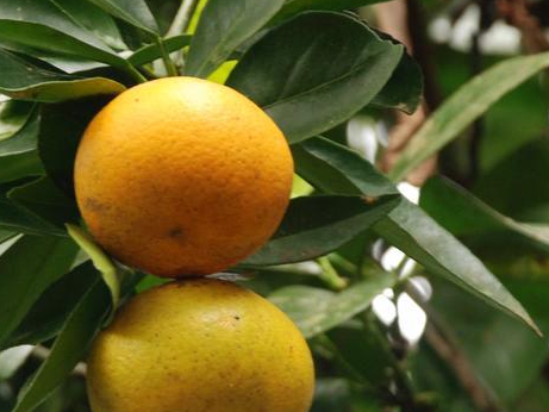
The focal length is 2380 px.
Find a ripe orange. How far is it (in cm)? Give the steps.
Pixel: (199, 380)
Endpoints: (89, 386), (312, 374)
Span in the image = √((312 - 89)² + (386 - 374)²) = 223 px
Physical span ≈ 6.1 cm
Distance from the camera = focal length · physical span / span in the image = 2380 · 6.1 / 223 = 65.1 cm
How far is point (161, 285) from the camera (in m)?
0.68
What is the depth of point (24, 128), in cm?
67.1
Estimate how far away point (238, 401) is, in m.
0.65
